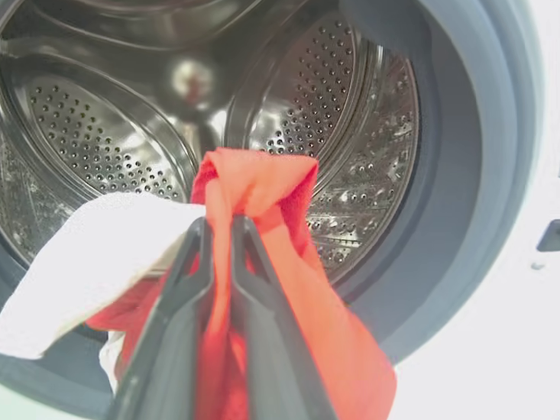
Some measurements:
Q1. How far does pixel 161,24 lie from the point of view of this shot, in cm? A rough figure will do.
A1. 47 centimeters.

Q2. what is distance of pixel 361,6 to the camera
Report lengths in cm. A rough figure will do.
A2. 19 centimeters.

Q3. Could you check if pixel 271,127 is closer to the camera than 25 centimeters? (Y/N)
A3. N.

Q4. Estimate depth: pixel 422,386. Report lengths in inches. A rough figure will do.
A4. 12 inches.

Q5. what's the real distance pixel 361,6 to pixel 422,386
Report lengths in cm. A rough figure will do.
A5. 27 centimeters.

